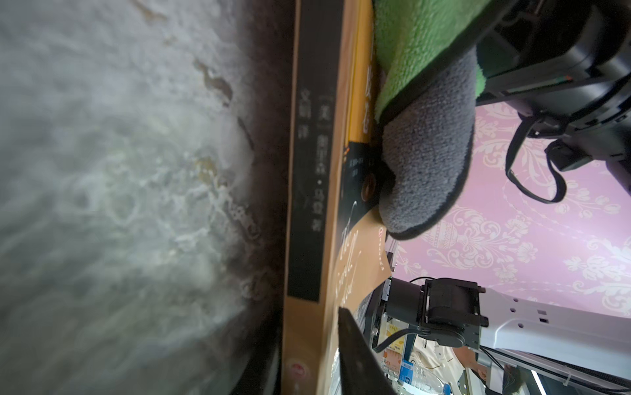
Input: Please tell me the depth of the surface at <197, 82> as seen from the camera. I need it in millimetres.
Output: 50 mm
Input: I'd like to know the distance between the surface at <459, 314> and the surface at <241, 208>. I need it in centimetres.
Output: 38.6 cm
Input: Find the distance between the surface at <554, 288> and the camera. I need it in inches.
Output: 21.6 in
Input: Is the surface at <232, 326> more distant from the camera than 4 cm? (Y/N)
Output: Y
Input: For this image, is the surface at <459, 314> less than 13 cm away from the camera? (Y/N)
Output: N
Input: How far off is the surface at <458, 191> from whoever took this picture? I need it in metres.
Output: 0.097 m
